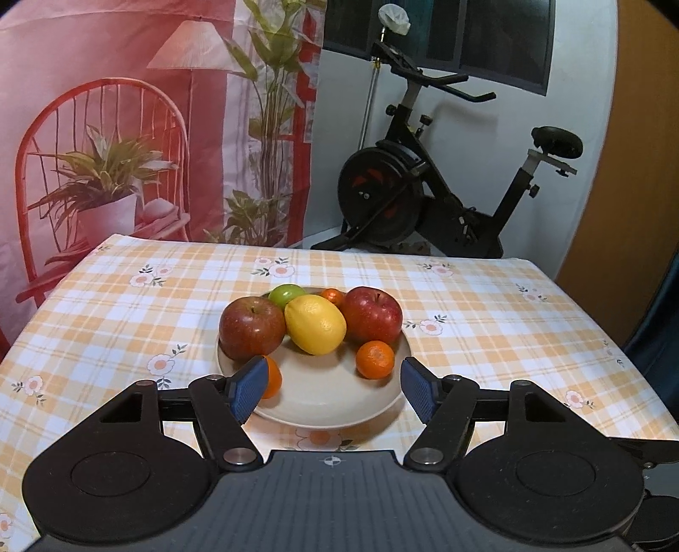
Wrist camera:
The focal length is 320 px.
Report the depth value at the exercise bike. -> 1387 mm
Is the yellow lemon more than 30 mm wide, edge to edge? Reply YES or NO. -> YES
